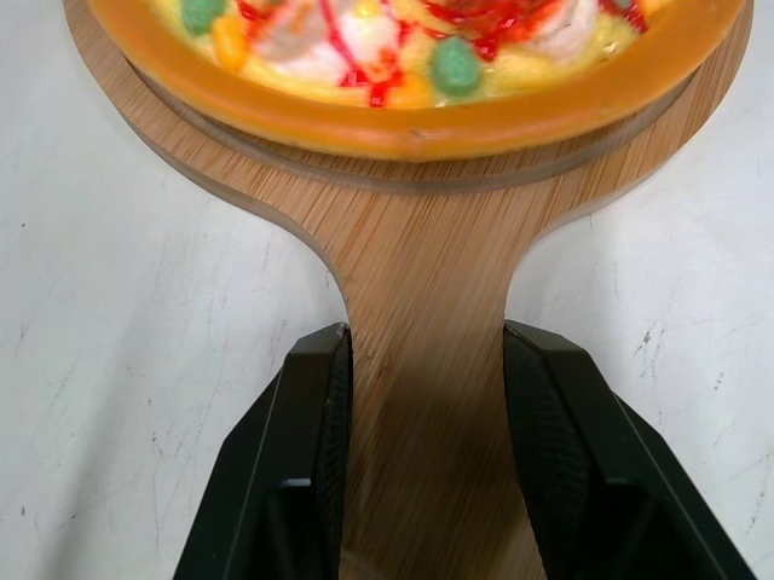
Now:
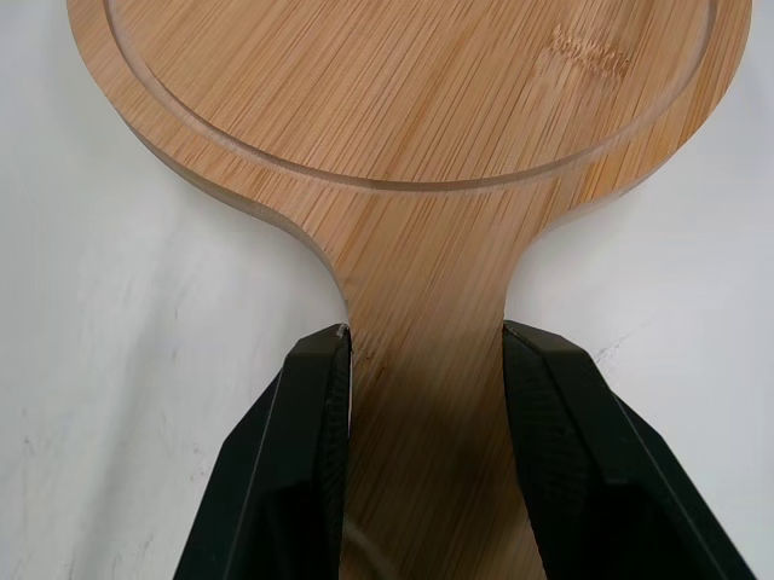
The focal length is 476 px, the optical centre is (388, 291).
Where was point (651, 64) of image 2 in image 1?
out of view
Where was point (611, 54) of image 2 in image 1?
out of view
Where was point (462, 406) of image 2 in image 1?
moved
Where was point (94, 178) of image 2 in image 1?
hidden
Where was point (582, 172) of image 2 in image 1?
moved
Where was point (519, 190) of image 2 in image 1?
moved
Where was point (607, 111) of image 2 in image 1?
out of view
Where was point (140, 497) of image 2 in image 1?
hidden
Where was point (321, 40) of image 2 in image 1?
out of view
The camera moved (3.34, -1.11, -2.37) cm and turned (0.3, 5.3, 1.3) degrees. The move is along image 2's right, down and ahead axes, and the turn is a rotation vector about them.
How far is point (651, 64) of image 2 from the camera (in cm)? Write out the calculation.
Same point in image 1: out of view, so can't triangulate
Depth by eye ≈ 12.0 cm
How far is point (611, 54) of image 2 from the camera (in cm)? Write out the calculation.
Same point in image 1: out of view, so can't triangulate
Depth by eye ≈ 12.1 cm
